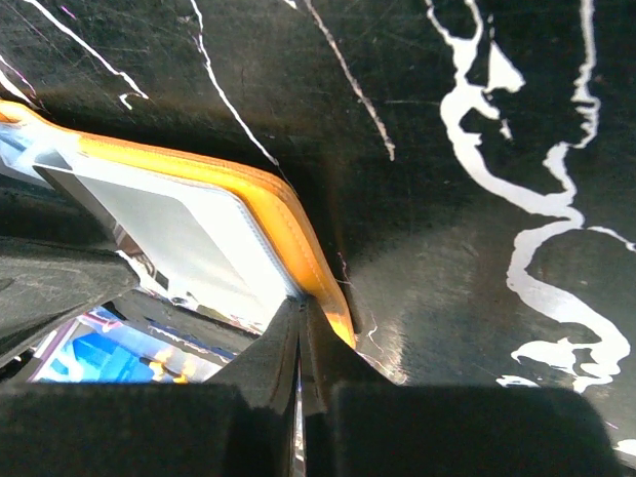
Q: does the spot at pixel x=195, y=67 sit closer to the lens than the spot at pixel x=602, y=384 does
A: Yep
Q: What's the z-distance of the spot at pixel x=385, y=347 from the camera in meters? Tell me briefly.
A: Close to 0.163 m.
Q: Find the distance between the spot at pixel x=416, y=80 and the camera. Report lengths in meters. Answer in a sentence.
A: I'd say 0.062 m.
